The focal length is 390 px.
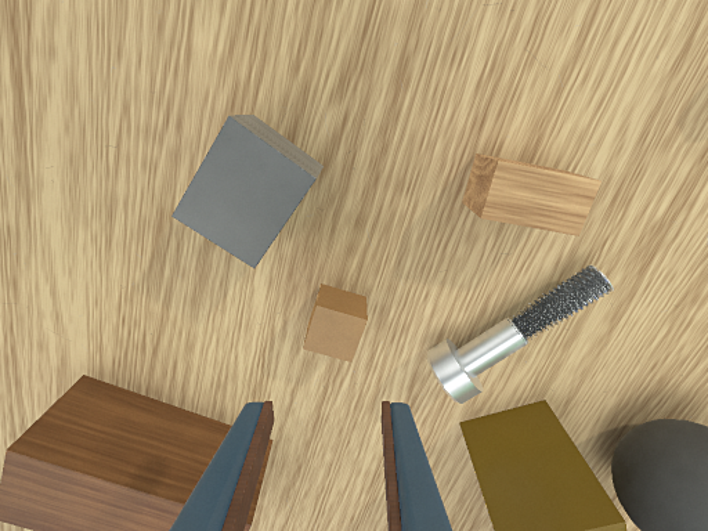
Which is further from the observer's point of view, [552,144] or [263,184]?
[552,144]

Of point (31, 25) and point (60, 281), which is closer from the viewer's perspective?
point (31, 25)

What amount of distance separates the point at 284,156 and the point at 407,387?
14.6 centimetres

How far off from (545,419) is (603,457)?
0.068 m

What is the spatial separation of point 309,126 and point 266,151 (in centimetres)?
3.8

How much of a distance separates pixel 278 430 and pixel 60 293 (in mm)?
139

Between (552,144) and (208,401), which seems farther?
(208,401)

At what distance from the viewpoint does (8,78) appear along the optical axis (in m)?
0.164

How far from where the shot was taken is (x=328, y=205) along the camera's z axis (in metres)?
0.183

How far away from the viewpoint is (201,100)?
16.7 cm

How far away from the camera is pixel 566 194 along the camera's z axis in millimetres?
151

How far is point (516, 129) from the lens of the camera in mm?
170

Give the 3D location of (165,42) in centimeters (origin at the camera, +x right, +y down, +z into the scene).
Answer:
(-7.7, -9.1, 15.9)

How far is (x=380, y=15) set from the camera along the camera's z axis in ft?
0.509

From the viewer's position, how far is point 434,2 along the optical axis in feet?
0.503

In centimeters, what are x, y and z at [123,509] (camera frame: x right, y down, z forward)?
(-10.8, 11.4, 18.3)

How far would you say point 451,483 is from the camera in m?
0.249
